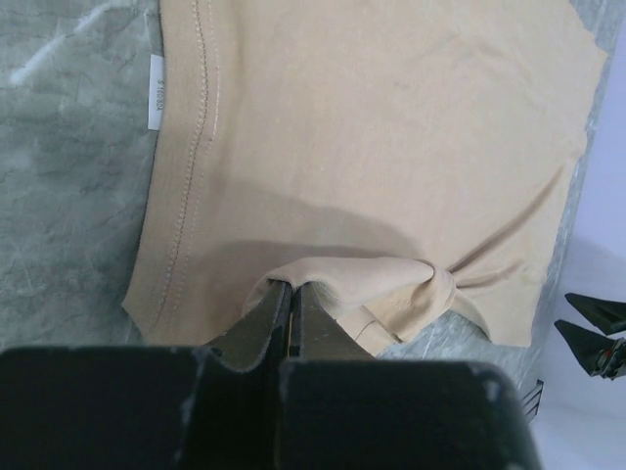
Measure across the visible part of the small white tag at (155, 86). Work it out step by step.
Physical size ≈ 3.0 cm
Opposite edges: (154, 129), (157, 56)
Size in the image = √((157 − 154)² + (129 − 56)²) = 73 px
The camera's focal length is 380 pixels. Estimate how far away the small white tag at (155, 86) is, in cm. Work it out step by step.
Depth = focal length × physical size / size in the image = 380 × 3.0 / 73 = 15.6 cm
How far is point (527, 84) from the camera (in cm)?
41.7
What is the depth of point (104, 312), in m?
0.165
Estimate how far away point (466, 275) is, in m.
0.402
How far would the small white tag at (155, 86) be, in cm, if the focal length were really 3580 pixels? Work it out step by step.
Depth = focal length × physical size / size in the image = 3580 × 3.0 / 73 = 147.1 cm
